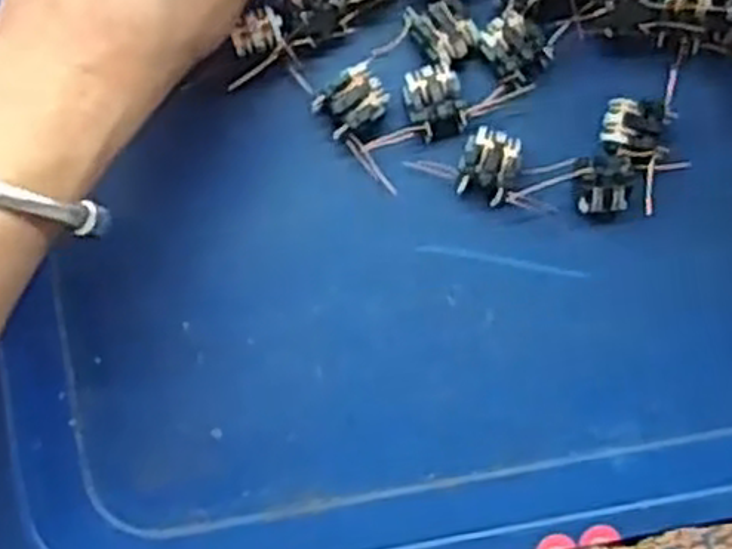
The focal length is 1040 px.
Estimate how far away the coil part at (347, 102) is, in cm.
36.7
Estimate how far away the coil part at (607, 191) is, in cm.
36.9
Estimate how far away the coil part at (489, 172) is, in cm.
36.9
